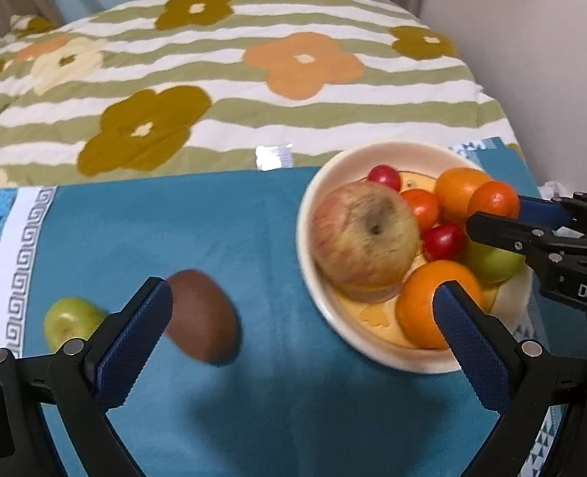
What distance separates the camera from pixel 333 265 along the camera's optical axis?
0.604 ft

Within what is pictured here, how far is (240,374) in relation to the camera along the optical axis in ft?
0.66

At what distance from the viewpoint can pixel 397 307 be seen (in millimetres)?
207

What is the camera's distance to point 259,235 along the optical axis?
0.25m

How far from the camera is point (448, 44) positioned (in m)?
0.72

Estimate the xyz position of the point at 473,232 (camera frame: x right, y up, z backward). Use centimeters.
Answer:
(10.8, 0.0, -16.7)

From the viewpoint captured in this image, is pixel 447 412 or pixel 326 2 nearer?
pixel 447 412

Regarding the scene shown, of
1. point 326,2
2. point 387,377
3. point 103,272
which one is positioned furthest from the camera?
point 326,2

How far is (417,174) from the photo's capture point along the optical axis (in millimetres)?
276

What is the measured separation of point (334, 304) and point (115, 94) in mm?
701

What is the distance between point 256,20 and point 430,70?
51.3cm

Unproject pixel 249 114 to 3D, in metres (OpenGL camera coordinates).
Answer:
(-0.087, 0.239, -0.571)

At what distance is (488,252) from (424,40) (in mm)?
825

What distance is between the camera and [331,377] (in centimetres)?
20.3

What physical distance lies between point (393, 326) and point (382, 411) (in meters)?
0.07

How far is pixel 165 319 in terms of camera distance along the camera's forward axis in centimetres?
10.7

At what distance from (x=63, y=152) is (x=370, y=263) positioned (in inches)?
26.29

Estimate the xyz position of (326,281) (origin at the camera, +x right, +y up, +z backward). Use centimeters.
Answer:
(2.3, -3.0, -22.0)

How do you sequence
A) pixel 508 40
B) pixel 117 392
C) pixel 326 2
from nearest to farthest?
pixel 117 392, pixel 508 40, pixel 326 2

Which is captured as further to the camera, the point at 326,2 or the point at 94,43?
the point at 326,2

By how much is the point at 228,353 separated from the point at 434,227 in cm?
18.3

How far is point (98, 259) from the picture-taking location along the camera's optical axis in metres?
0.23

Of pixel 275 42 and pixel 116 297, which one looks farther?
pixel 275 42
